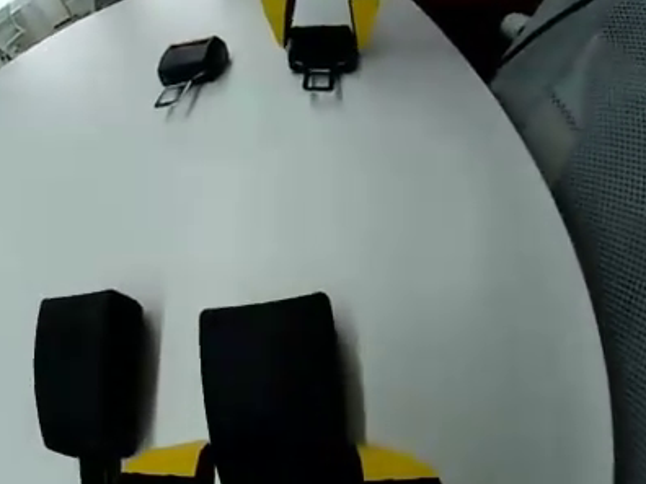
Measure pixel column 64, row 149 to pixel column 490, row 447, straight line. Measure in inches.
about 13.2 inches
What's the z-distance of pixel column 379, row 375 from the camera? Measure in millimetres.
about 132 millimetres
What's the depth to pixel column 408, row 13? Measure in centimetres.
about 29.4 centimetres
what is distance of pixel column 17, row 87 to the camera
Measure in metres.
about 0.310 metres
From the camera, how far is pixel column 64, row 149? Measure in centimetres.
about 21.4 centimetres
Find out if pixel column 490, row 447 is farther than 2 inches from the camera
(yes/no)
yes
